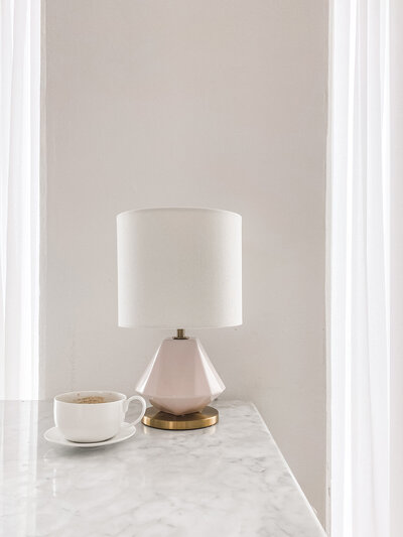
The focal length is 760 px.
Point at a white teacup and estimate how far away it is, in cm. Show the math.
Position in the image: (93, 414)
Opposite edges: (54, 418), (146, 407)
Size in the image = sqrt((146 - 54)^2 + (418 - 407)^2) = 93 px
True size ≈ 13.4 cm
Depth = focal length * true size / size in the image = 760 * 13.4 / 93 = 109.5 cm
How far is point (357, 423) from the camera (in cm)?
131.8
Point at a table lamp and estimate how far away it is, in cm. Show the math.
Position in the image: (179, 300)
Opposite edges: (177, 208), (181, 427)
Size in the image = sqrt((181 - 177)^2 + (427 - 208)^2) = 219 px
True size ≈ 34.9 cm
Depth = focal length * true size / size in the image = 760 * 34.9 / 219 = 121.1 cm
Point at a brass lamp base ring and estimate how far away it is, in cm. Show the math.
Position in the image: (180, 420)
Opposite edges: (141, 420), (218, 418)
Size in the image = sqrt((218 - 141)^2 + (420 - 418)^2) = 77 px
True size ≈ 12.4 cm
Depth = focal length * true size / size in the image = 760 * 12.4 / 77 = 122.4 cm
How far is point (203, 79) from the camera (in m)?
1.444
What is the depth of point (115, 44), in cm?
145.3
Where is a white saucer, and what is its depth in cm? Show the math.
Position in the image: (117, 438)
Opposite edges: (45, 439), (135, 431)
Size in the image = sqrt((135 - 45)^2 + (439 - 431)^2) = 90 px
True size ≈ 13.7 cm
Depth = focal length * true size / size in the image = 760 * 13.7 / 90 = 115.7 cm
